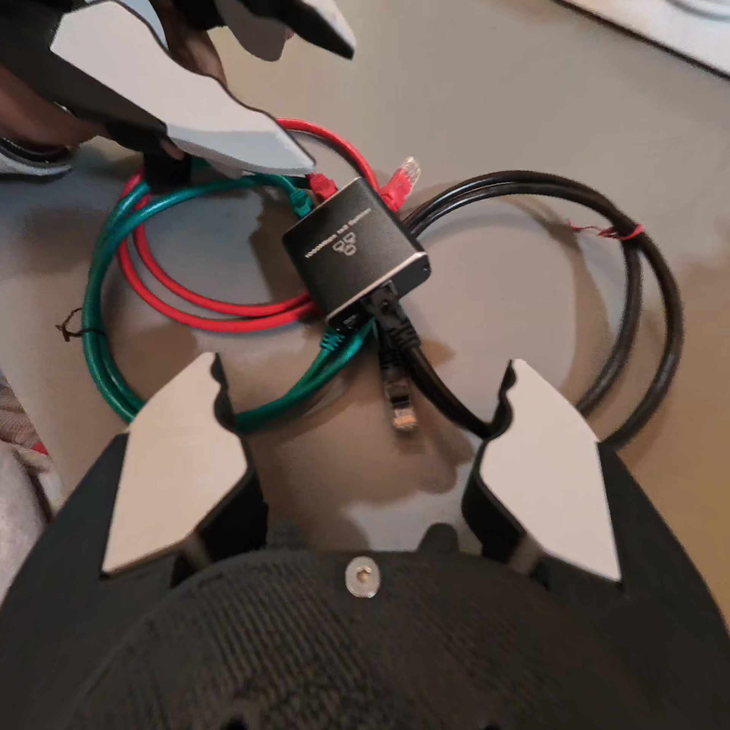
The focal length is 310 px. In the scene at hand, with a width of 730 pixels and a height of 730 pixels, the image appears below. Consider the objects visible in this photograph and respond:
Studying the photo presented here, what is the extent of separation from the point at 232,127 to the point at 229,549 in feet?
0.48

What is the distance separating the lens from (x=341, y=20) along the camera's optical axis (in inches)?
5.06

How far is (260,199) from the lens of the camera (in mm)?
201

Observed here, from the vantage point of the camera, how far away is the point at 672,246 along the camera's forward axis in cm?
17.8

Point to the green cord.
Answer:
(107,355)

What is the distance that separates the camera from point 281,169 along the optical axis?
0.14 m

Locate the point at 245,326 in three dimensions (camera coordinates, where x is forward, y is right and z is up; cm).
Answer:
(16.4, -6.4, 2.1)

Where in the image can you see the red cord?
[221,304]

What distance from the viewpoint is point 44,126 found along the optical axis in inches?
6.08

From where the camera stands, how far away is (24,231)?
0.20 meters

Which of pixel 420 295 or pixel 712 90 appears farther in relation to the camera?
pixel 712 90

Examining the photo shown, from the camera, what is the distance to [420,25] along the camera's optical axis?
25.1 centimetres

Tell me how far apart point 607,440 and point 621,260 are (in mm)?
108

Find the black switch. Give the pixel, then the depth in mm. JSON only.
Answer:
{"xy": [355, 253], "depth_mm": 138}

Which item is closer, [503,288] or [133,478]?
[133,478]

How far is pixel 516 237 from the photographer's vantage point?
0.18m

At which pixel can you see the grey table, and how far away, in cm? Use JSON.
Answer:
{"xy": [513, 99], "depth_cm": 22.1}

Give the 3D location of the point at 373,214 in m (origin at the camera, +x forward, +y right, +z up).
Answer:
(0.140, 0.004, 0.069)

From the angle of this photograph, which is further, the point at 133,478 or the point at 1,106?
the point at 1,106

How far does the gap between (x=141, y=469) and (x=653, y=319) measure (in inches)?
9.16

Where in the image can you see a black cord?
(630,316)

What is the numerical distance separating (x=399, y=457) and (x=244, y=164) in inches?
5.87
